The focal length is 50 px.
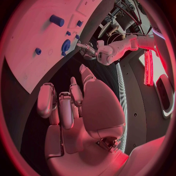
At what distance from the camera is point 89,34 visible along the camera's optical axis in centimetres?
42.6

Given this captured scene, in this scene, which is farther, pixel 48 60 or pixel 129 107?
pixel 129 107

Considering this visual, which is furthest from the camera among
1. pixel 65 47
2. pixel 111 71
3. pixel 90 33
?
pixel 111 71

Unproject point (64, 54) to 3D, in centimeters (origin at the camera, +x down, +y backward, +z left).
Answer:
(-14.8, -23.5, 12.2)

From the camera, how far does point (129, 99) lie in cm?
112.0

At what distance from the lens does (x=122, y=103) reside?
3.908 ft

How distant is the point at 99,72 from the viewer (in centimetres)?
107.5

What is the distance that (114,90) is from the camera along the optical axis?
1.249 meters

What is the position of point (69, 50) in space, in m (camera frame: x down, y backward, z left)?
(-0.204, -0.286, 0.119)

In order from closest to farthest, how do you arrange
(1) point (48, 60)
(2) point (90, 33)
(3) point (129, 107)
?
1. (1) point (48, 60)
2. (2) point (90, 33)
3. (3) point (129, 107)

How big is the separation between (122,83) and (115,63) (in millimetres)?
1392

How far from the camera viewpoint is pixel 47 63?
6.44 inches

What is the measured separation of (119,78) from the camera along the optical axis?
6.131 feet

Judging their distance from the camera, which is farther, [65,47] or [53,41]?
[65,47]

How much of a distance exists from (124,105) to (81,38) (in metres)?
1.538

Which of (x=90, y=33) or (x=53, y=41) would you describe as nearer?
(x=53, y=41)

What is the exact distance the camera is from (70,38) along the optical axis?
8.05 inches

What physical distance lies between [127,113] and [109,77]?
963mm

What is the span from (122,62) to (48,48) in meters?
3.244

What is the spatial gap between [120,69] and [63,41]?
2.728m

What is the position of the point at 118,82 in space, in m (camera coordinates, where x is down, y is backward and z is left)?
(-0.169, -1.714, -1.247)

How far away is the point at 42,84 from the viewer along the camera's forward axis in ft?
0.668

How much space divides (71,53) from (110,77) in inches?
53.08
